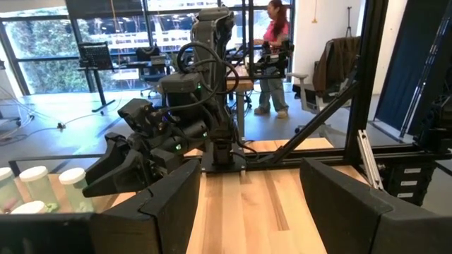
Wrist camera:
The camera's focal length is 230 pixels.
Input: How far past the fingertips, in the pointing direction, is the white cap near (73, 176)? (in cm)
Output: Around 16.4 centimeters.
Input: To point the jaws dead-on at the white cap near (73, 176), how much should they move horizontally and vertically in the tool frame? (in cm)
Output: 21.7 centimeters left; 10.6 centimeters down.
